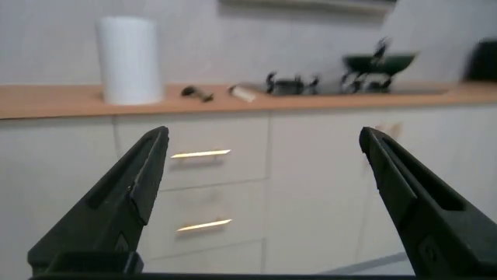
Query: Give a pixel on any drawers, and its distance along the optical axis in m.
Result: column 197, row 154, 0.665 m
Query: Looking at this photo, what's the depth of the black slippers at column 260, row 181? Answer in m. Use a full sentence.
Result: I can't spot any black slippers.
